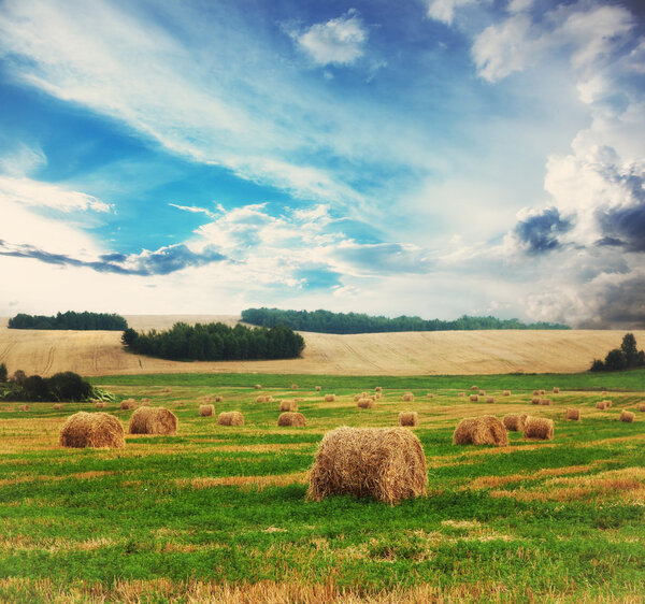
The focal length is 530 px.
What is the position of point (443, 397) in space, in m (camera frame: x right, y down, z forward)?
(12.82, 10.08, 56.44)

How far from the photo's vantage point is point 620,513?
10.7 metres

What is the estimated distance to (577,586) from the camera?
23.0ft

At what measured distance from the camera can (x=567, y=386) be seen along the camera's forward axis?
238 ft

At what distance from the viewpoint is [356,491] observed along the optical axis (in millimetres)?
12078

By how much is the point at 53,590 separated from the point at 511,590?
228 inches

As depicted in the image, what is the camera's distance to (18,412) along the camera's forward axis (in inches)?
1607

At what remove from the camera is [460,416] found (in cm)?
3659

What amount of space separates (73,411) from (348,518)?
125 feet

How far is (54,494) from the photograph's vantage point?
12.3 m

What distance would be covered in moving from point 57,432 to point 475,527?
2258cm

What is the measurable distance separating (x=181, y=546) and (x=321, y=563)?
92.9 inches

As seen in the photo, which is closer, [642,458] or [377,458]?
[377,458]

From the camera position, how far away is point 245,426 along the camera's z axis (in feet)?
101

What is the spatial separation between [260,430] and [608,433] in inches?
692

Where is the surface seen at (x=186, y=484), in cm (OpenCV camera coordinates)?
(-344, 461, 1346)

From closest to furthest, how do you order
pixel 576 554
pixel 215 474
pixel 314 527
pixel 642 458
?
pixel 576 554
pixel 314 527
pixel 215 474
pixel 642 458

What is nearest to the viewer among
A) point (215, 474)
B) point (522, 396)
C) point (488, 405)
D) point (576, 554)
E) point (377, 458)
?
point (576, 554)

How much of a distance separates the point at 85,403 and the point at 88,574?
151 feet

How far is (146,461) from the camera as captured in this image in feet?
55.1

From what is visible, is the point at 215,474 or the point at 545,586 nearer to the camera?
the point at 545,586

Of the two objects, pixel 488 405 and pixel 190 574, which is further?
pixel 488 405

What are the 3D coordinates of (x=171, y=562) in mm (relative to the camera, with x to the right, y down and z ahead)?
(-2123, 3664, 7484)
